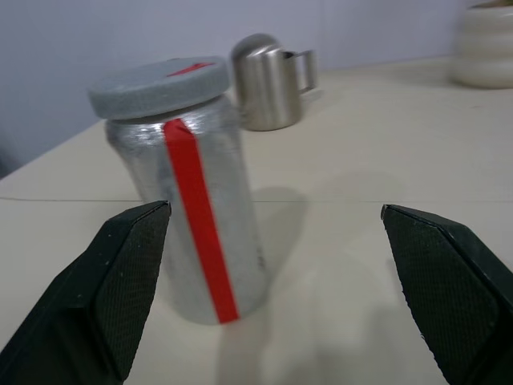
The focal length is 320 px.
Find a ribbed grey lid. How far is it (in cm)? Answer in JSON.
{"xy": [168, 86], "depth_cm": 11.4}
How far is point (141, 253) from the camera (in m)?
0.078
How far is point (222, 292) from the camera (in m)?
0.157
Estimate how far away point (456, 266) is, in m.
0.067
